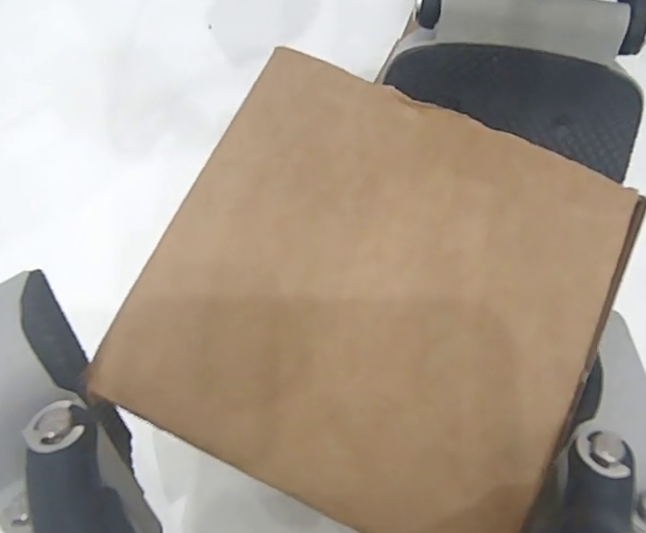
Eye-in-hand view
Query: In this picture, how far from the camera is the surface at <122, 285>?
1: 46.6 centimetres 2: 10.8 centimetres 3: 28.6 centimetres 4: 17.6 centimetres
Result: 4
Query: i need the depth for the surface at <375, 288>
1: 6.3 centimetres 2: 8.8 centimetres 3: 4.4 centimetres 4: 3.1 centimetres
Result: 2
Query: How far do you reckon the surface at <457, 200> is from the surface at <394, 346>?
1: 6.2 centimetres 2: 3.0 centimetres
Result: 2
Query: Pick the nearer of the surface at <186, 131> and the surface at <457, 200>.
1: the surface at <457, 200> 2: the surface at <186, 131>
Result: 1
